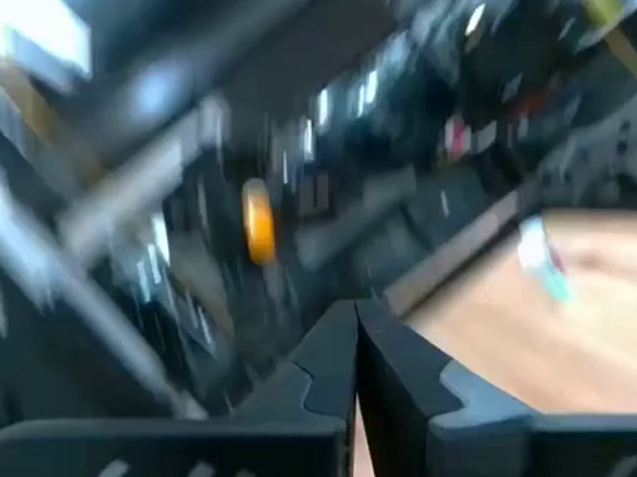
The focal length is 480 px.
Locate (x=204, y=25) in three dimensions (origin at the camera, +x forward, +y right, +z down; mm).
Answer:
(3062, -735, -1375)

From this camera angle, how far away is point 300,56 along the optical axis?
3334mm

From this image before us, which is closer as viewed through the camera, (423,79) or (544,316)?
(544,316)

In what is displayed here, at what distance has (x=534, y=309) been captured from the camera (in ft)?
1.84

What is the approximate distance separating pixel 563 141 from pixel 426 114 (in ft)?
3.83

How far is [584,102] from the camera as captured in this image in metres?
3.73

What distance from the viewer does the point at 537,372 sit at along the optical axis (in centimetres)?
45.6

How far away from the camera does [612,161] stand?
10.631 ft

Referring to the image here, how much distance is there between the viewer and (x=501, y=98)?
90.84 inches

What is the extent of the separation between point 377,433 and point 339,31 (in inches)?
142.11

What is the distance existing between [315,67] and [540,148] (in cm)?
186.1

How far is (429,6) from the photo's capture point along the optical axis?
342.7 centimetres

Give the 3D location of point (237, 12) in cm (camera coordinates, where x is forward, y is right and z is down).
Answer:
(309.8, -53.1, -147.7)

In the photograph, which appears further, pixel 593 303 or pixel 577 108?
pixel 577 108

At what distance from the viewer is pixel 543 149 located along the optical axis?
3.74m

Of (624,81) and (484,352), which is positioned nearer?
(484,352)

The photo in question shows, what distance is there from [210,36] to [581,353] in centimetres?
313.0

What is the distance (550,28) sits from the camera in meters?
2.31

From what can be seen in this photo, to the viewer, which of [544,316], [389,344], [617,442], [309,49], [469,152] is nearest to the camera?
[617,442]

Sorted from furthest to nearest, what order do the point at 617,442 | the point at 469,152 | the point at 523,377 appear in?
1. the point at 469,152
2. the point at 523,377
3. the point at 617,442

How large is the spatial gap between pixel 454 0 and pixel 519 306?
11.297 ft

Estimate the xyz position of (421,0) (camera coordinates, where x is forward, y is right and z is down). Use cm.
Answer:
(342.1, 74.4, -171.2)

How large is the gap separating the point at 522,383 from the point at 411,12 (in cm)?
348.1
